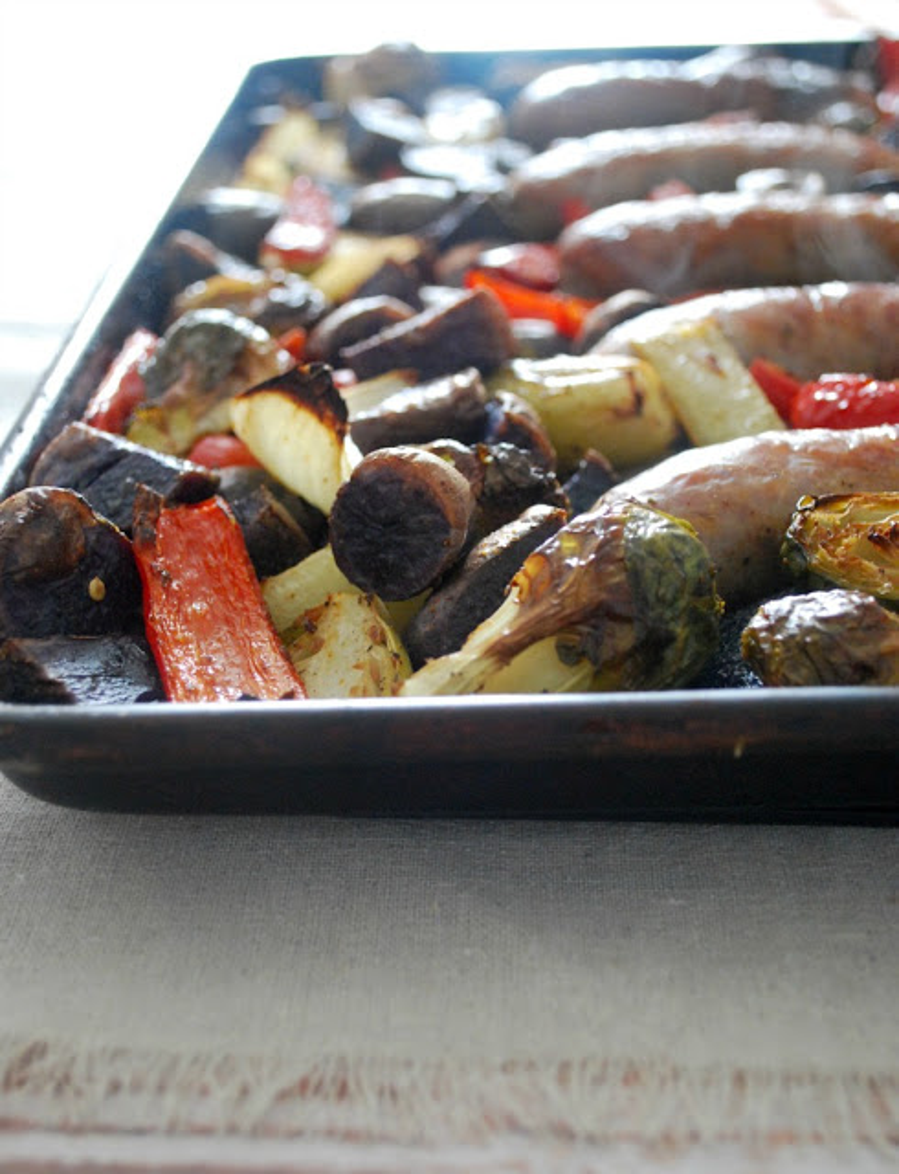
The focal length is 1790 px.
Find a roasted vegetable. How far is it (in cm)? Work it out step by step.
Pixel: (593, 611)
Edges: (406, 688), (710, 564)
Span in the image = √((710 − 406)² + (688 − 564)²) = 328 px
True span ≈ 5.6 cm
Depth = focal length × true span / span in the image = 1790 × 5.6 / 328 = 30.6 cm
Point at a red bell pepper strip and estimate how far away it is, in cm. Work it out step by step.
Pixel: (206, 606)
Edges: (151, 490), (246, 697)
Span in the image = √((246 − 151)² + (697 − 490)²) = 228 px
True span ≈ 4.2 cm
Depth = focal length × true span / span in the image = 1790 × 4.2 / 228 = 33.0 cm
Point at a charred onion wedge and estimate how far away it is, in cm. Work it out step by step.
Pixel: (298, 431)
Edges: (274, 378), (329, 509)
Span in the image = √((329 − 274)² + (509 − 378)²) = 142 px
True span ≈ 2.9 cm
Depth = focal length × true span / span in the image = 1790 × 2.9 / 142 = 36.6 cm
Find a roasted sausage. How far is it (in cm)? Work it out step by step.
Pixel: (677, 92)
Edges: (512, 107), (865, 81)
Span in the image = √((865 − 512)² + (107 − 81)²) = 354 px
True span ≈ 12.0 cm
Depth = focal length × true span / span in the image = 1790 × 12.0 / 354 = 60.7 cm
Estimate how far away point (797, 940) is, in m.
0.291
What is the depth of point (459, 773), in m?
0.289
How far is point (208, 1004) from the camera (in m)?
0.286
